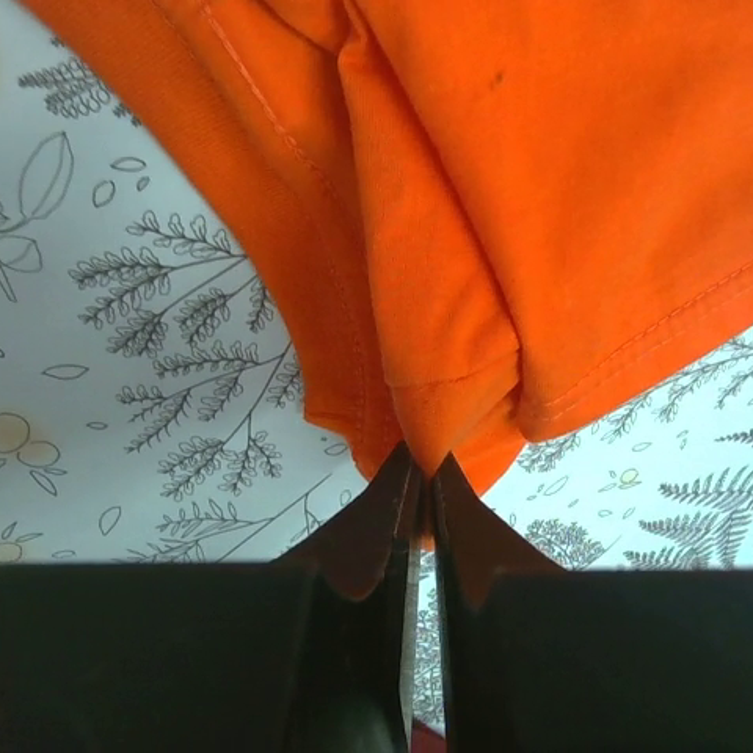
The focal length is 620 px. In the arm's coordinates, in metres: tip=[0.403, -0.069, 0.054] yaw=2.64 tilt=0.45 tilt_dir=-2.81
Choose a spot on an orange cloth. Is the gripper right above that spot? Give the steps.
Orange cloth: pixel (505, 210)
Going straight down, the gripper lands at: (397, 404)
Error right in the picture ≈ 0.023 m
Error up in the picture ≈ 0.055 m
Picture right, in the arm's axes = (cos(yaw), sin(yaw)) = (cos(2.64), sin(2.64)) = (-0.877, 0.481)
Picture up, in the arm's axes = (-sin(yaw), cos(yaw)) = (-0.481, -0.877)
Move = error right * picture right + error up * picture up = 0.023 * (-0.877, 0.481) + 0.055 * (-0.481, -0.877) = (-0.047, -0.037) m
New position = tip + move = (0.403, -0.069) + (-0.047, -0.037) = (0.356, -0.106) m
Distance to move = sqrt((-0.047)^2 + (-0.037)^2) = 0.060 m
Lined up (within 0.02 m)? 0.060 >= 0.02, so no
